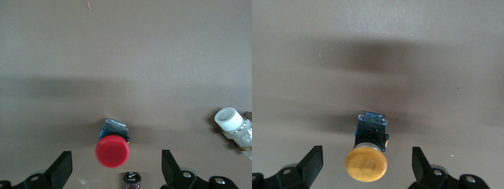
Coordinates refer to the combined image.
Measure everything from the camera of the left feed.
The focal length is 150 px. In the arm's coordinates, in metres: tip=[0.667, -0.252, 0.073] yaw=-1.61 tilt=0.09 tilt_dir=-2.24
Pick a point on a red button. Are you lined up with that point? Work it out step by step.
Red button: pixel (112, 150)
Spot straight below the gripper: (117, 149)
Offset right in the image ≈ -0.005 m
Offset up in the image ≈ -0.001 m
Image right, in the arm's axes = (cos(yaw), sin(yaw)) = (cos(-1.61), sin(-1.61)) = (-0.039, -0.999)
Image up, in the arm's axes = (-sin(yaw), cos(yaw)) = (0.999, -0.039)
Move = offset right × image right + offset up × image up = -0.005 × (-0.039, -0.999) + (-0.001) × (0.999, -0.039) = (-0.001, 0.005) m
Goal = tip + move = (0.667, -0.252) + (-0.001, 0.005) = (0.666, -0.247) m
Distance to move = √((-0.001)² + 0.005²) = 0.005 m
Lined up (within 0.02 m)? 0.005 < 0.02, so yes
